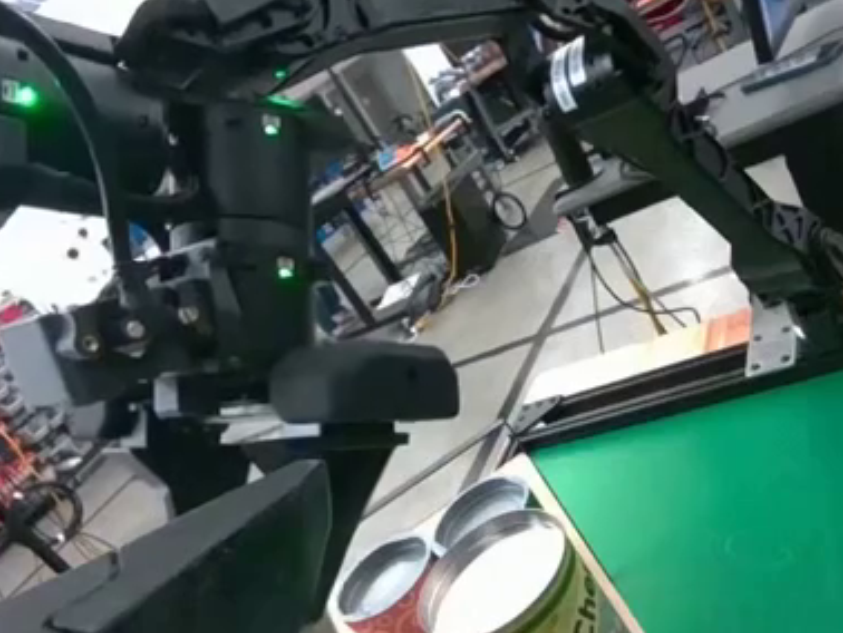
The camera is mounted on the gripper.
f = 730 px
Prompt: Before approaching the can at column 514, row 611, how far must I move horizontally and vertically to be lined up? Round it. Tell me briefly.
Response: Just 1 inch to the left and 5 inches down.

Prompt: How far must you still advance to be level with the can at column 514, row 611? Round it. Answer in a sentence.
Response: It's 5 inches.

